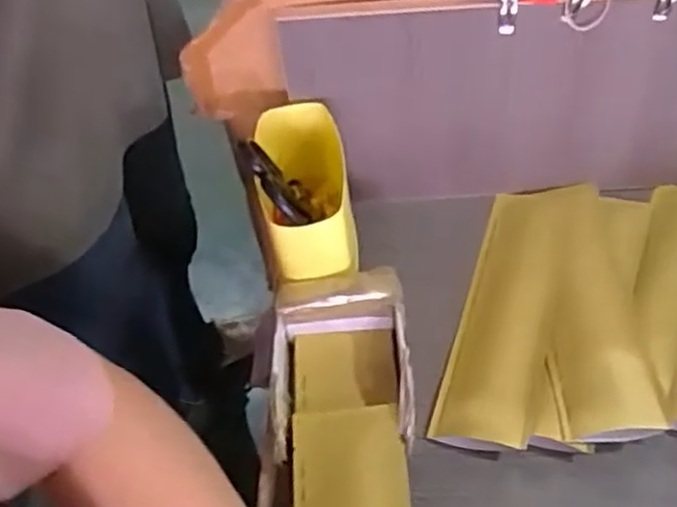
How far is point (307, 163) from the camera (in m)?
0.565
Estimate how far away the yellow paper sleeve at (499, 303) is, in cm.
60.0
